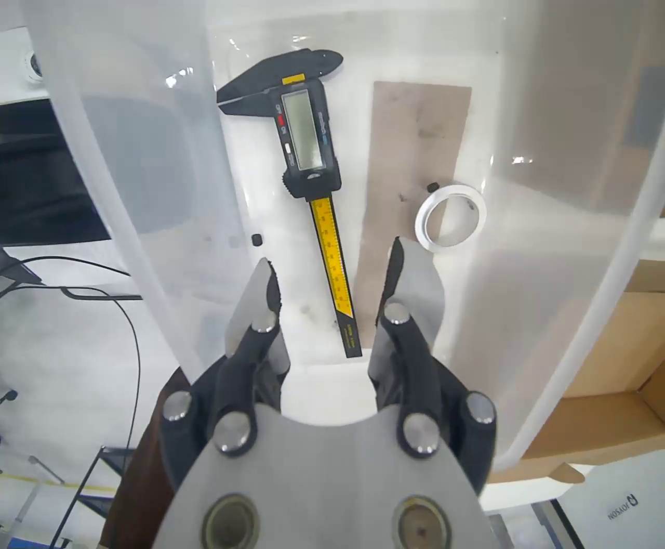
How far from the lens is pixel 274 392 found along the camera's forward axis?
0.079m

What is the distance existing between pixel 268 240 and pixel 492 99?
0.170m

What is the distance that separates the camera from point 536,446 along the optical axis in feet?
0.830

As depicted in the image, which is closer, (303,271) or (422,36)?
(422,36)

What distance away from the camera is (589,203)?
10.2cm

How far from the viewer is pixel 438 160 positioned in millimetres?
160

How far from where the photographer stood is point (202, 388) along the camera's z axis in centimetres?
7.4

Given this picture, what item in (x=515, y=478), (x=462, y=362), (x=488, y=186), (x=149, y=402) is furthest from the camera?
(x=149, y=402)

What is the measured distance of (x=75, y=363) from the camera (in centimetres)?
120.2

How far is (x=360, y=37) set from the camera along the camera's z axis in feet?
0.421

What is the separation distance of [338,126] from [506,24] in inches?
4.20

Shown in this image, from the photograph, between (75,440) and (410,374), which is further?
(75,440)

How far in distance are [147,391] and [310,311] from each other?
1.634 m

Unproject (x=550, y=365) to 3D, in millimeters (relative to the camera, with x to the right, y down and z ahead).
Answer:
(119, 55, 129)

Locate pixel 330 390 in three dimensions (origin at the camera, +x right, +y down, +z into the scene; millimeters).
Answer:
(-2, 141, 276)

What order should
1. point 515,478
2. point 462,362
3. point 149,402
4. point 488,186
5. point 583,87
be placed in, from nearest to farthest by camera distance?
1. point 583,87
2. point 488,186
3. point 462,362
4. point 515,478
5. point 149,402

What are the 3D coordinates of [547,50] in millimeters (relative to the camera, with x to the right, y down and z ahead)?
(113, -112, 118)

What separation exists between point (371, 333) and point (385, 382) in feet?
0.515

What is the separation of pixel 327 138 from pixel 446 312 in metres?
0.175

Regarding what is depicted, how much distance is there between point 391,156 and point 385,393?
0.138m

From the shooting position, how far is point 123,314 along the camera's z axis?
105.4cm

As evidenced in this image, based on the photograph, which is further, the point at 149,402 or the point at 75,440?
the point at 75,440

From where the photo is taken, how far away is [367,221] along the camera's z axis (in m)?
0.180
